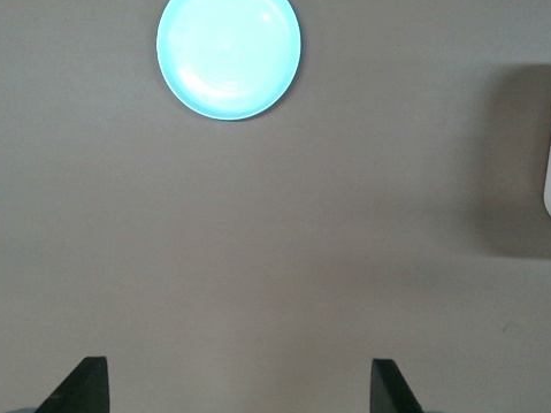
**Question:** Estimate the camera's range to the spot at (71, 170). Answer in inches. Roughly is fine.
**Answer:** 24 in

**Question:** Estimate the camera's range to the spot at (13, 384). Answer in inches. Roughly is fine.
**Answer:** 27 in

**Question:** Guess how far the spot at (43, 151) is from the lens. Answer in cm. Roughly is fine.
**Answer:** 62 cm

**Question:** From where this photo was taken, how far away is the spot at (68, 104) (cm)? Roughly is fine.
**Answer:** 60 cm

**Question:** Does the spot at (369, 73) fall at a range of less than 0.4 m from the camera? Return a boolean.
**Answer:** False

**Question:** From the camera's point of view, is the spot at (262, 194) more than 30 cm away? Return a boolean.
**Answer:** True

